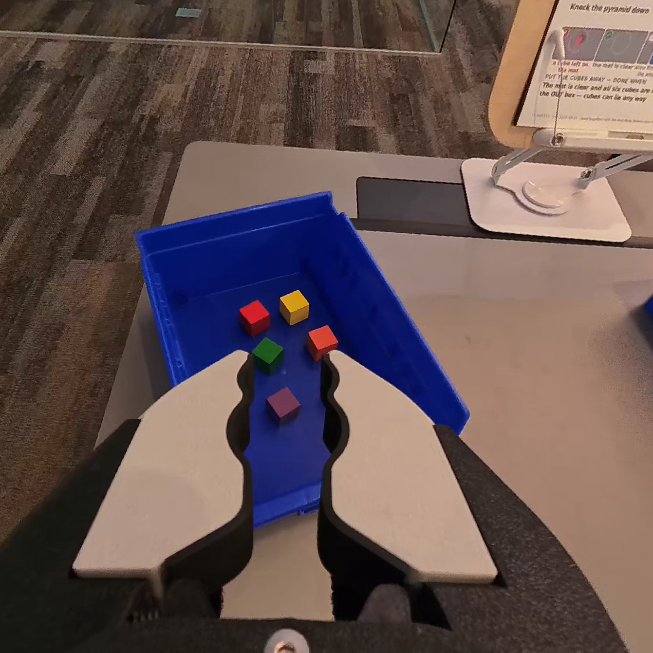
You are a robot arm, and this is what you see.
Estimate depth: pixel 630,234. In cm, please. 62.7 cm.
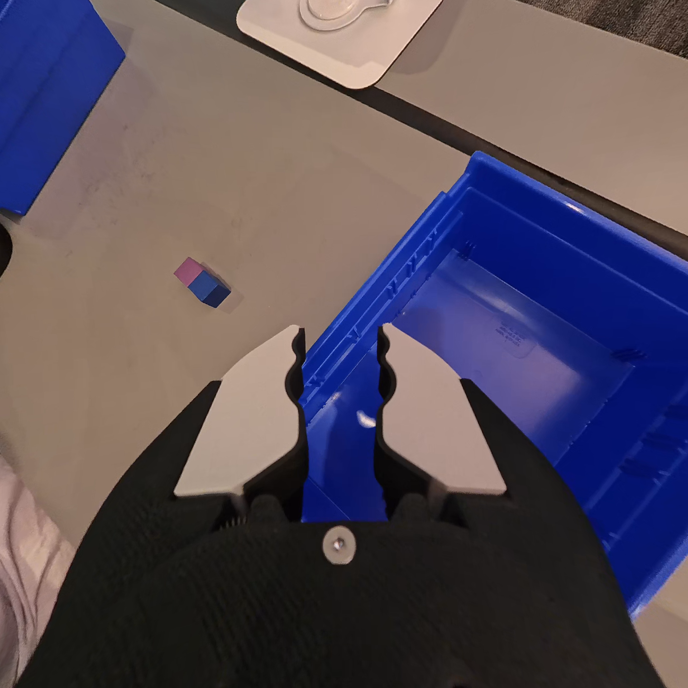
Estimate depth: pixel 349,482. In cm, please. 26.9 cm.
